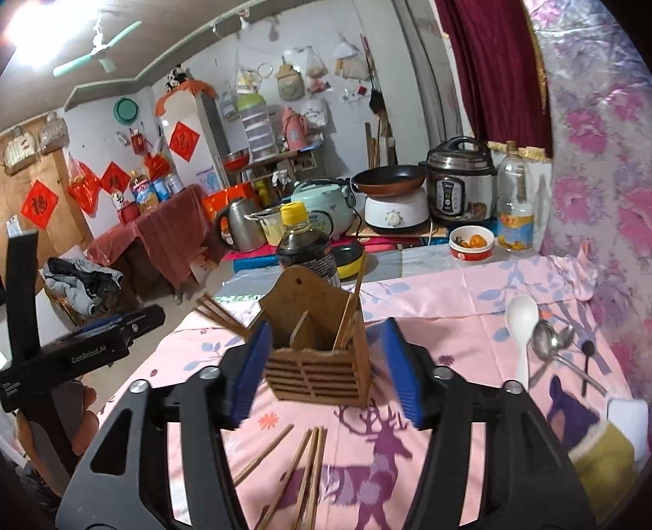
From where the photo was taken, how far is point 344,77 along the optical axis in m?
1.792

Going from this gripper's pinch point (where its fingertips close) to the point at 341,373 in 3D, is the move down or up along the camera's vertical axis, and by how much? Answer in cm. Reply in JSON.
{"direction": "down", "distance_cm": 10.2}

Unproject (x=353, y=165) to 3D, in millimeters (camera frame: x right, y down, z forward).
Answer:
(252, -903, 2258)

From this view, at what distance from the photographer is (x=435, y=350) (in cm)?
35.8

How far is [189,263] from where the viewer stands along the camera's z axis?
1785 millimetres

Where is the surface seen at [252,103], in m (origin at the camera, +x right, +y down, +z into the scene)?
(-0.613, -1.290, 1.713)

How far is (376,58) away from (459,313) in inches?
81.88

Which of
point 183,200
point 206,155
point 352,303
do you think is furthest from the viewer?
point 206,155

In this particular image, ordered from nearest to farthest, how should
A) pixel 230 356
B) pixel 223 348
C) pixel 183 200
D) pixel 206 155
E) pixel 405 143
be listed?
1. pixel 230 356
2. pixel 223 348
3. pixel 183 200
4. pixel 405 143
5. pixel 206 155

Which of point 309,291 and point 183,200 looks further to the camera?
point 183,200

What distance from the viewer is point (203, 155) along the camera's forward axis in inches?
80.56

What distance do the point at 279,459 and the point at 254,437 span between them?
5.4 centimetres

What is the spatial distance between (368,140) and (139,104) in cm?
275.5

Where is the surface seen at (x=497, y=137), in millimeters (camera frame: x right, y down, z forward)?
(584, -421, 634)

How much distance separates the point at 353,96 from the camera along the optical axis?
1888 mm

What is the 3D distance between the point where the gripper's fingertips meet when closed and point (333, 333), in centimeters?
21.0

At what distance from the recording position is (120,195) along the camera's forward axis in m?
1.383

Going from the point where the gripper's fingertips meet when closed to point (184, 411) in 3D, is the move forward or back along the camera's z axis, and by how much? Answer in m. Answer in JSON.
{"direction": "back", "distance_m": 0.066}

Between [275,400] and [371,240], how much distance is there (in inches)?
24.48

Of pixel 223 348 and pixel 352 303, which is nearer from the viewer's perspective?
pixel 352 303

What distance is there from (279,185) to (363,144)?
876 mm

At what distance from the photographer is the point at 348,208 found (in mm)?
870

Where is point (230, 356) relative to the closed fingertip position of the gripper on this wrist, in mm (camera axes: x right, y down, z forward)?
(-43, 6, -31)

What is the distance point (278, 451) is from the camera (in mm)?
261

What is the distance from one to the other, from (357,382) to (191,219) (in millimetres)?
1980

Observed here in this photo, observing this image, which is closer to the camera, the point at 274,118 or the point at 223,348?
the point at 223,348

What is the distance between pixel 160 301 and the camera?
6.090ft
